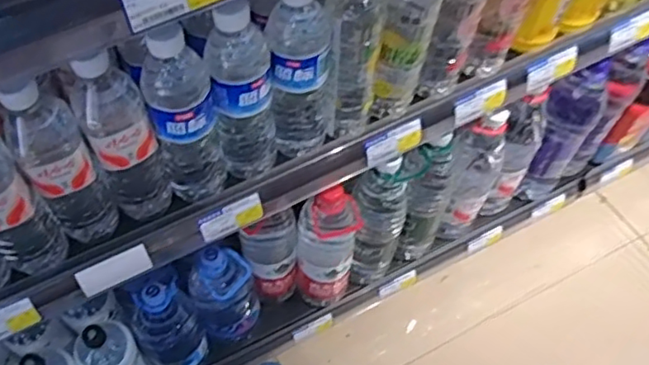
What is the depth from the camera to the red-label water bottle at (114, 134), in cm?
58.3
